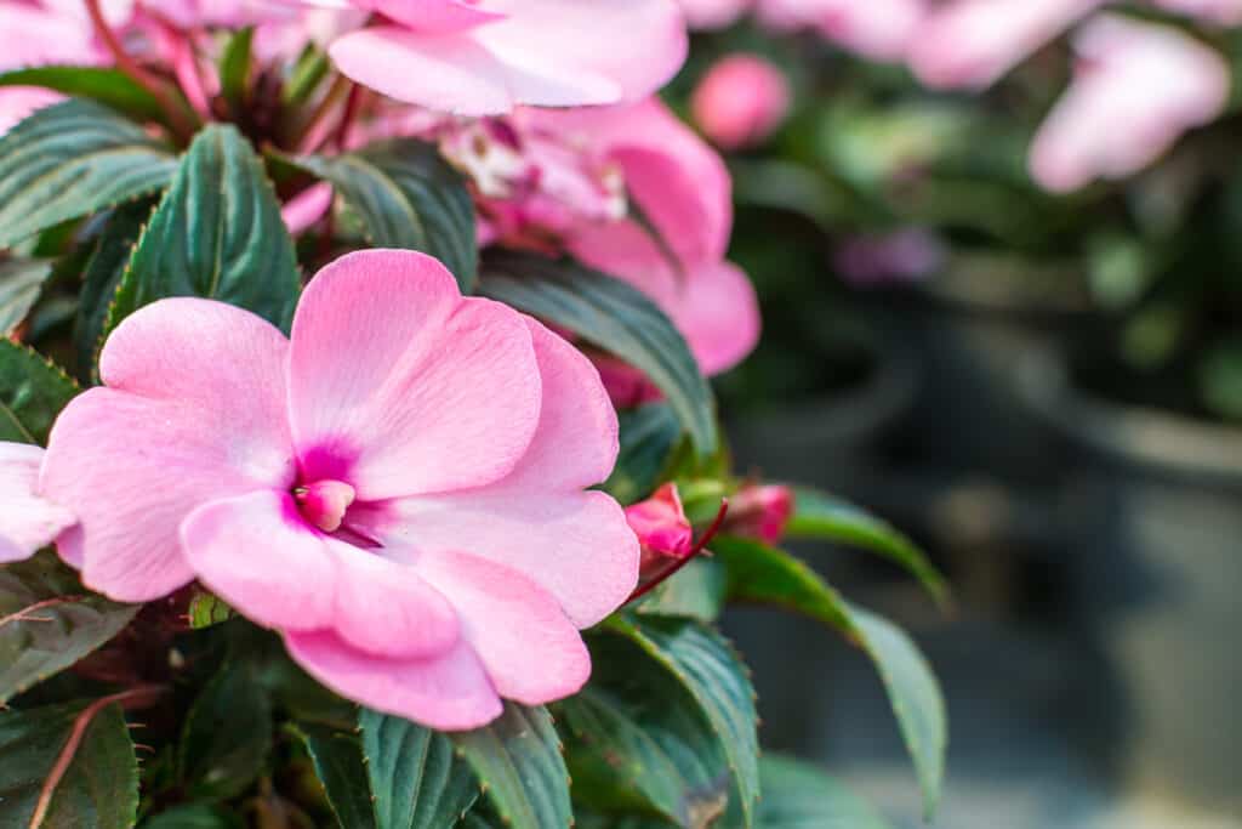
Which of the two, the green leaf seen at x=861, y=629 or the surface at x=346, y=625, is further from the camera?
The more distant is the green leaf seen at x=861, y=629.
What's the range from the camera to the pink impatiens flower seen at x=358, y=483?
20.9 cm from the camera.
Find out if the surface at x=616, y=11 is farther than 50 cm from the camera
No.
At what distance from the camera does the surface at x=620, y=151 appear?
That's 26.8 cm.
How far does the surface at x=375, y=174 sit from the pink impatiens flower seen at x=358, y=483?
They're about 5.0 cm apart.
